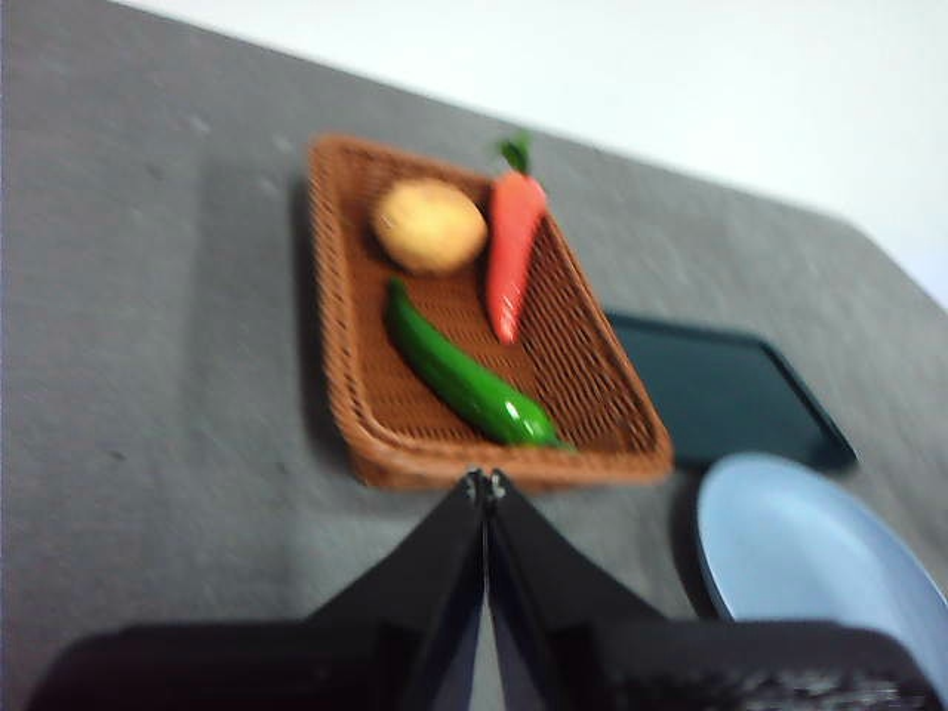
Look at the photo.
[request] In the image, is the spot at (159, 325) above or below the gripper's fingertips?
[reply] Above
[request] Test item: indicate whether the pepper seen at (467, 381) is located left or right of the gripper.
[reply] Left
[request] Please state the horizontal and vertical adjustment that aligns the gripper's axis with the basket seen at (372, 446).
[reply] Left: 0.050 m / down: 0.067 m
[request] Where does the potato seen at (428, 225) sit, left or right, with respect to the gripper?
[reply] Left
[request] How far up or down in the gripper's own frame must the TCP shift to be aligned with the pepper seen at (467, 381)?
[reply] Down: 0.076 m
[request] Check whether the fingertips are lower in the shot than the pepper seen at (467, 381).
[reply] Yes
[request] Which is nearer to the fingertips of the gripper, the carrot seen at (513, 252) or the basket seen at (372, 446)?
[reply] The basket
